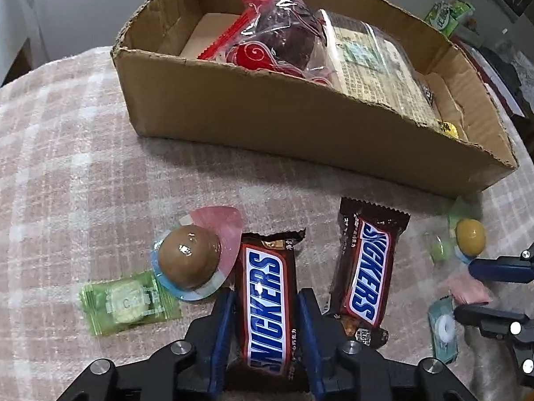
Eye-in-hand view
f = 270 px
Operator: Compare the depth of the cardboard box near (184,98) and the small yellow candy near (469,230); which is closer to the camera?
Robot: the cardboard box
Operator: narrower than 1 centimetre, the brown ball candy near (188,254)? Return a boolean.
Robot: false
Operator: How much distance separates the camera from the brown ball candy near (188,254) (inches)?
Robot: 4.4 inches
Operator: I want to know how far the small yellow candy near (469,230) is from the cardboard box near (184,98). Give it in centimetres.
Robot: 20.4 centimetres
